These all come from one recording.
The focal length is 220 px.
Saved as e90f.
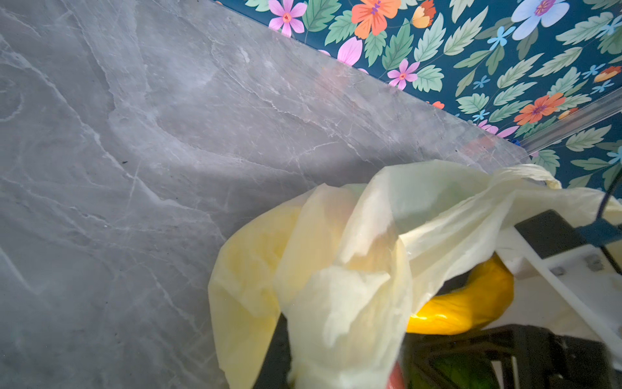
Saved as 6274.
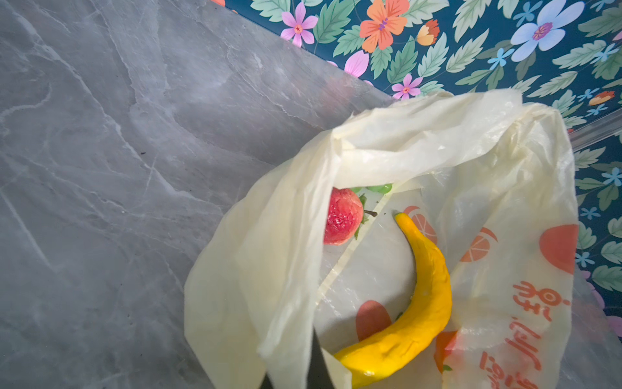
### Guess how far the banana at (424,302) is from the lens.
It's 20.1 cm away.

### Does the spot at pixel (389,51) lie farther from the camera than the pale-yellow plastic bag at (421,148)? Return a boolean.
true

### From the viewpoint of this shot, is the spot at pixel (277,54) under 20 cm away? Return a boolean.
false

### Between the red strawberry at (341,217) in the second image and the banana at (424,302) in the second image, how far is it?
About 11.6 cm apart.

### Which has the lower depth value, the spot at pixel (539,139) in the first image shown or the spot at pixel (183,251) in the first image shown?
It looks like the spot at pixel (183,251) in the first image shown is nearer.

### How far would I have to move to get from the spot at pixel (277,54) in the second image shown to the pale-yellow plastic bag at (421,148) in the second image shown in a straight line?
Approximately 27.3 cm.

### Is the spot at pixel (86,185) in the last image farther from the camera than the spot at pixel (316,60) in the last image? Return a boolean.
false

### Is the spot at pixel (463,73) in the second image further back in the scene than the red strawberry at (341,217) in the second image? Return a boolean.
true

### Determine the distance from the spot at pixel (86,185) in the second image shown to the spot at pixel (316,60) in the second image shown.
Roughly 34.3 cm in a straight line.

